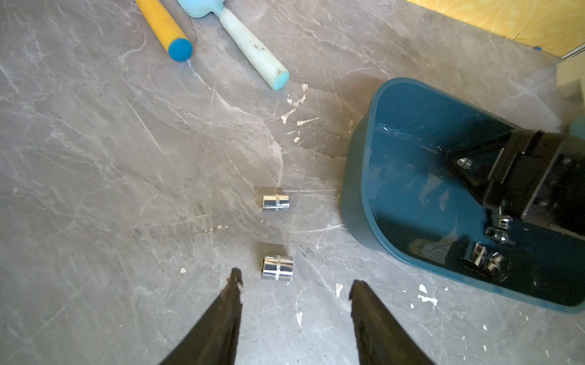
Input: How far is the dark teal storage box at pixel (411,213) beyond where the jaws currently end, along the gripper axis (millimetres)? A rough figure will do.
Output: 126 mm along the approach axis.
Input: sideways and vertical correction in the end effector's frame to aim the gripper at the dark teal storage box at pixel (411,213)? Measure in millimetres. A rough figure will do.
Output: It's 133 mm right and 51 mm down.
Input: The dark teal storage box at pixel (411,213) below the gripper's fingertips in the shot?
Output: No.
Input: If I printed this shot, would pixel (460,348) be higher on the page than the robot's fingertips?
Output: No.
